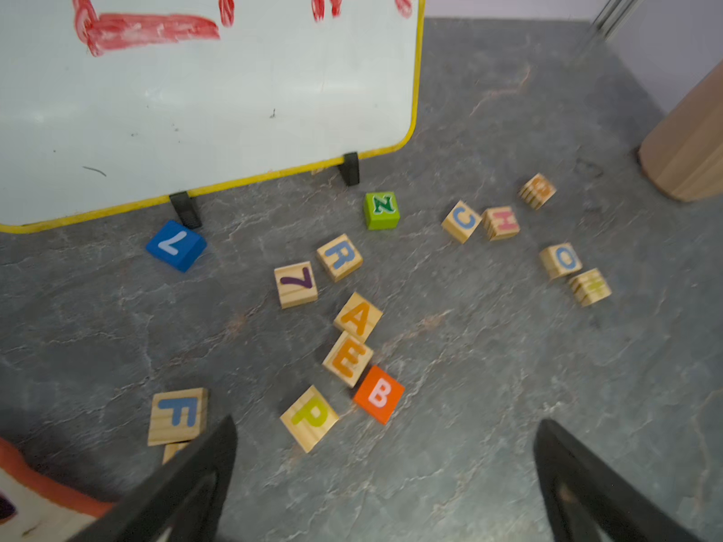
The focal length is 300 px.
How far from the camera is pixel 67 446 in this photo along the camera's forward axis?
0.20m

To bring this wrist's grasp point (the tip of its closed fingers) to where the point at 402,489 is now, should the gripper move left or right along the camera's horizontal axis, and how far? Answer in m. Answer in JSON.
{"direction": "right", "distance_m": 0.026}

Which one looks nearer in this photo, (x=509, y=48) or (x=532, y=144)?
(x=532, y=144)

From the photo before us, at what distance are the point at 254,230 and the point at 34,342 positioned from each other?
6.40 inches

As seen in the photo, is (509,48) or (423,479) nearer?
(423,479)

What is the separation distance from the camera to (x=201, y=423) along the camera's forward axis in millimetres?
207

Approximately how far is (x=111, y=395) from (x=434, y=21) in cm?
56.4

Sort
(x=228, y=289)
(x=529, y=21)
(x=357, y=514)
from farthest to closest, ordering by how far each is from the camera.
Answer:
(x=529, y=21)
(x=228, y=289)
(x=357, y=514)

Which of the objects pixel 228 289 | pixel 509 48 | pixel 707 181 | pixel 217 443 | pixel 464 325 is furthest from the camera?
pixel 509 48

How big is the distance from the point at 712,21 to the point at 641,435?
0.60m

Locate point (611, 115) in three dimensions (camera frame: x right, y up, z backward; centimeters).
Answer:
(38.1, 22.2, -44.4)

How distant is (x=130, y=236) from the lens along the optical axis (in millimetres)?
256

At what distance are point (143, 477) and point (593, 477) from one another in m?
0.25

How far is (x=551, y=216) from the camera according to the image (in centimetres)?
34.5

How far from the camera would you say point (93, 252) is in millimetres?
247

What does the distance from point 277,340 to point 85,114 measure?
188 millimetres

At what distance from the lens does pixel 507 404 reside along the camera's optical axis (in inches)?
10.11

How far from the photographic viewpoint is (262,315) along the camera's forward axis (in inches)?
9.86

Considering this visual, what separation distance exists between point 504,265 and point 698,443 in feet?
0.76

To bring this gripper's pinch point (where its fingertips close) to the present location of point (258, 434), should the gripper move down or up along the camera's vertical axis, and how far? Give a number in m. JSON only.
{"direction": "down", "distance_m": 0.059}

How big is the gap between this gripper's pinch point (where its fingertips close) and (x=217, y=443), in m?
0.05

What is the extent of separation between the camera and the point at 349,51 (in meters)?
0.26

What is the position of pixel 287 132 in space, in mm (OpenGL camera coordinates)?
(-65, 114, -269)

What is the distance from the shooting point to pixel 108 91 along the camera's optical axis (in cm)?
20.0

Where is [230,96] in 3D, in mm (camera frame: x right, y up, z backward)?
(-100, 125, -235)

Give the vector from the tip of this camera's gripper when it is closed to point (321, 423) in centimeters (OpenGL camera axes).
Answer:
(-3.2, -5.1, -12.1)

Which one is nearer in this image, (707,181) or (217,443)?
(217,443)
